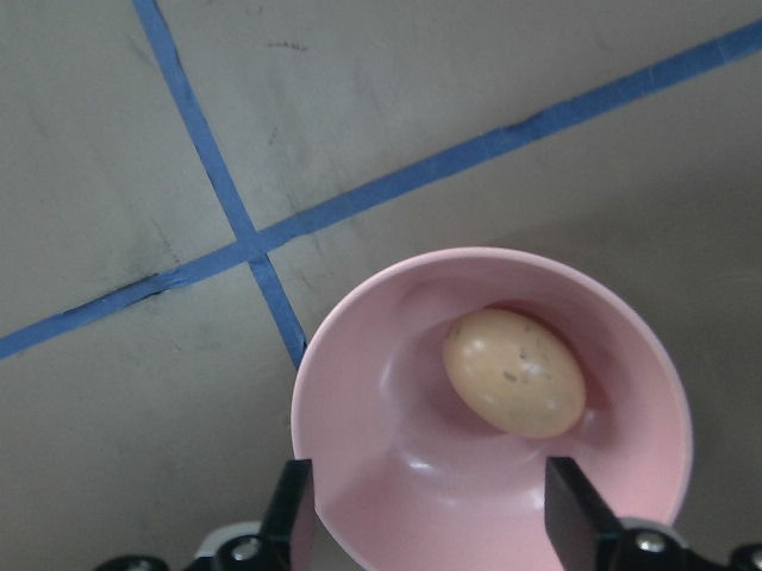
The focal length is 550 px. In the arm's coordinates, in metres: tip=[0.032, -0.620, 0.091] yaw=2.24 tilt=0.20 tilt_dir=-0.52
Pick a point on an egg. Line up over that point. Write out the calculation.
Egg: at (514, 374)
Where the gripper would land: (447, 388)
Gap right in the image ≈ 0.027 m
Gap up in the image ≈ 0.017 m
Image right, in the arm's axes = (cos(yaw), sin(yaw)) = (cos(2.24), sin(2.24)) = (-0.620, 0.784)
Image up, in the arm's axes = (-sin(yaw), cos(yaw)) = (-0.784, -0.620)
Move = gap right · image right + gap up · image up = 0.027 · (-0.620, 0.784) + 0.017 · (-0.784, -0.620) = (-0.030, 0.011) m
Goal = tip + move = (0.032, -0.620) + (-0.030, 0.011) = (0.002, -0.609) m
Distance to move = √((-0.030)² + 0.011²) = 0.032 m
Lined up to begin with (within 0.02 m)? 0.032 ≥ 0.02, so no
